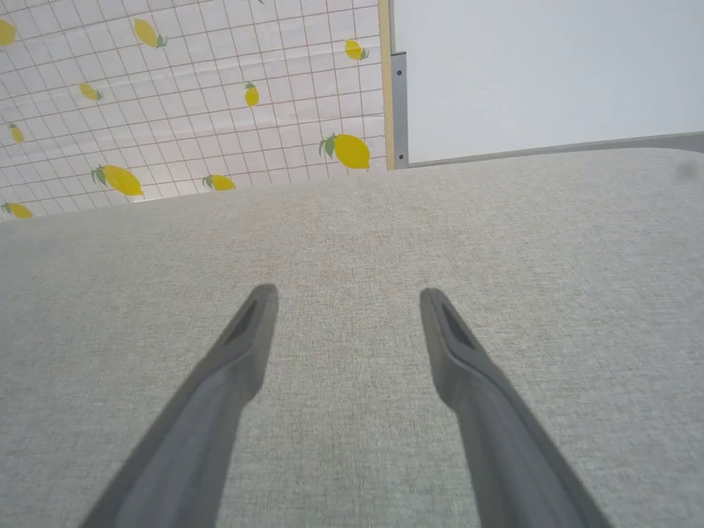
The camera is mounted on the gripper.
[request] how far away is the surface at (307, 251) from the camera in this shot
[reply] 25.5cm
[request] How far from the camera would you say the surface at (622, 70) is?
[reply] 84.3cm
[request] What's the depth to the surface at (639, 176)?
[reply] 30.9cm
[request] which one closer to camera, the surface at (251, 219) or the surface at (467, 58)?
[reply] the surface at (251, 219)
[request] How far is the surface at (313, 411) from where the picture was taken?
[reply] 16.1cm
[request] So how far away from us is the surface at (22, 491) in this picture?
[reply] 13.9cm
[request] Please give distance of the surface at (313, 411) from the surface at (251, 219).
[reply] 19.0cm
[request] Between the surface at (467, 58) and the surface at (22, 491), how far is it?
[reply] 97.3cm
